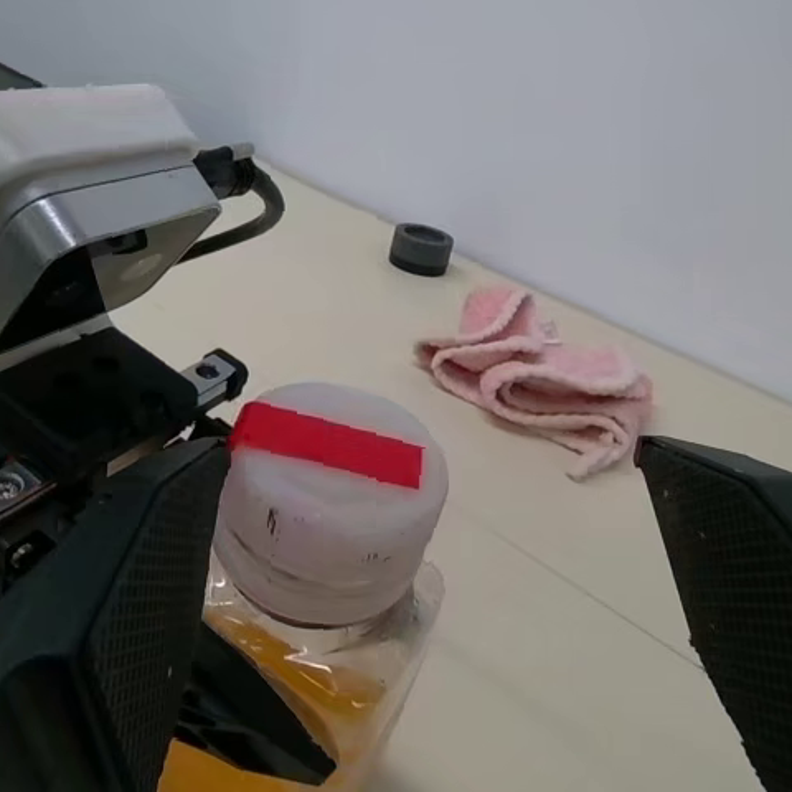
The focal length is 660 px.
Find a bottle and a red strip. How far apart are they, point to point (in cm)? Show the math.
Bottle: pixel (322, 589), depth ≈ 11.4 cm
Red strip: pixel (286, 433), depth ≈ 11.6 cm
Difference in the image plane ≈ 2.8 cm
Depth difference = 11.6 - 11.4 = 0.2 cm
Total distance = sqrt(difference in the image plane^2 + depth difference^2) = sqrt(2.8^2 + 0.2^2) = 2.8 cm
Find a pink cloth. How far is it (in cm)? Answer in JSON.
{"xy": [579, 396], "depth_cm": 46.5}
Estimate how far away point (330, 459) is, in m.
0.12
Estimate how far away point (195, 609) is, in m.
0.09
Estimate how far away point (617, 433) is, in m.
0.45
